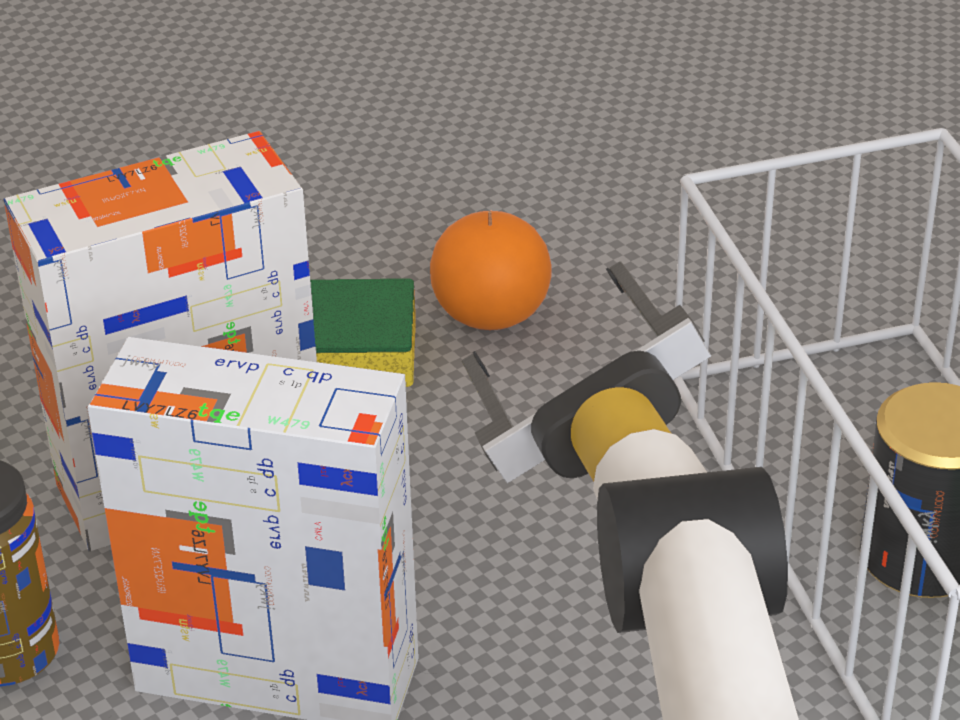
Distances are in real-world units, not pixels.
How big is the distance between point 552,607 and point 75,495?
29.3cm

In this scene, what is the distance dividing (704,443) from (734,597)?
1.677 ft

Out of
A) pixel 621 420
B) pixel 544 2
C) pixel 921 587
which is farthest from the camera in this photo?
pixel 544 2

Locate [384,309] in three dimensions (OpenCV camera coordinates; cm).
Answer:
(-6.3, -3.4, 145.1)

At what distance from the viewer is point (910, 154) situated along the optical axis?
5.409 ft

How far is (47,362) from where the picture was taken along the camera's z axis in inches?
49.62

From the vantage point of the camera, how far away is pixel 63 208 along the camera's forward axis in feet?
4.025

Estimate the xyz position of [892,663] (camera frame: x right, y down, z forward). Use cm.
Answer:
(21.8, 16.1, 115.7)

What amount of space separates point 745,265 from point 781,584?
0.350m

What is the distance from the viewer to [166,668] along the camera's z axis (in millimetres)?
1219

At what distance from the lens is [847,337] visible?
1.465 m

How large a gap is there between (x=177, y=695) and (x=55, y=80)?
684mm

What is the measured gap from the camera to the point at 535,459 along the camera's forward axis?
3.678 feet

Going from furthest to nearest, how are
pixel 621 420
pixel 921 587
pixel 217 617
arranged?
pixel 921 587
pixel 217 617
pixel 621 420

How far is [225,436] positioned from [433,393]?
35.7 cm

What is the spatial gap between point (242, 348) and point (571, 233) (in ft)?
1.197

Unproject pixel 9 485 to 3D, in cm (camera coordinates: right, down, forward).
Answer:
(-25.5, 6.8, 118.3)

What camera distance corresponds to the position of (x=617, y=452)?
1.023m

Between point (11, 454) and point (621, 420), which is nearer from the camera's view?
point (621, 420)

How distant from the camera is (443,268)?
145.4 centimetres

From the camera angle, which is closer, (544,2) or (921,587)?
(921,587)

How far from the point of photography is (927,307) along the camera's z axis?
1.502 m
